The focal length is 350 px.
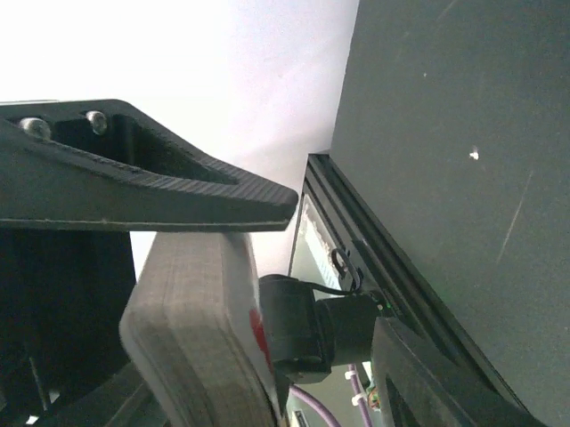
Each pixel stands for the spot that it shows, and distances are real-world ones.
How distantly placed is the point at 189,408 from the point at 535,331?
0.213 metres

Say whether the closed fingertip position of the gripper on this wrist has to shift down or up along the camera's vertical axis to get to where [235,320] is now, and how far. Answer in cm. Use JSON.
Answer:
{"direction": "up", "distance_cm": 1.6}

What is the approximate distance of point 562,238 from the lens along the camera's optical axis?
7.02 inches

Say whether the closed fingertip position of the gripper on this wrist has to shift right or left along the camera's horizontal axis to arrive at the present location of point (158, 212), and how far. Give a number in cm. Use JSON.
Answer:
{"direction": "left", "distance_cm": 2.9}

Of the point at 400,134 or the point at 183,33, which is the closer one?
the point at 400,134

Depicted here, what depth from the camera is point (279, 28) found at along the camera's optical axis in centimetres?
44.9

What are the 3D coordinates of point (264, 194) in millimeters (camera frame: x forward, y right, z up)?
(83, -4, 5)

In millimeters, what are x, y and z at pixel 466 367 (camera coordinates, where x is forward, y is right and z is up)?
(242, 130, -108)

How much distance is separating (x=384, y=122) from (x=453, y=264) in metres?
0.160

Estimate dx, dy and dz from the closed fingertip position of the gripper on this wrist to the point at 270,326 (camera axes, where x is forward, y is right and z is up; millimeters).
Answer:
(192, -12, -59)

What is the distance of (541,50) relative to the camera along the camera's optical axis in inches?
7.38

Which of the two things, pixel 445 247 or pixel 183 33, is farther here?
pixel 183 33

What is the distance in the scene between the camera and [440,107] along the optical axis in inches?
10.53

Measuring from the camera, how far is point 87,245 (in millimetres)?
115

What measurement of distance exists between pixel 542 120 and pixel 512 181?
0.037 m

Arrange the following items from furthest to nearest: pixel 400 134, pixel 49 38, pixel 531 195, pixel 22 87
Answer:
1. pixel 22 87
2. pixel 49 38
3. pixel 400 134
4. pixel 531 195

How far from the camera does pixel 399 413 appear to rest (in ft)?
0.258

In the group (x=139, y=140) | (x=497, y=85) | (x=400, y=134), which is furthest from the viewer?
(x=400, y=134)

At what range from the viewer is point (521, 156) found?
200mm

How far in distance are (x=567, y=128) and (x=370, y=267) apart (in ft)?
0.702

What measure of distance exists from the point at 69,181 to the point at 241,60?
0.441 meters

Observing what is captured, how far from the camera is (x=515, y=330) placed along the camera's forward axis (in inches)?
8.14

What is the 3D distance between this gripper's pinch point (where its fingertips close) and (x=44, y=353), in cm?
7.6

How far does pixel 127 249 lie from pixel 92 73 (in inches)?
16.12

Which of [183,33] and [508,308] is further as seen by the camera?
[183,33]

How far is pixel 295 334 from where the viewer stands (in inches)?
11.20

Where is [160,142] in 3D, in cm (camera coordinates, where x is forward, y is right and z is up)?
(10.5, -3.6, 2.2)
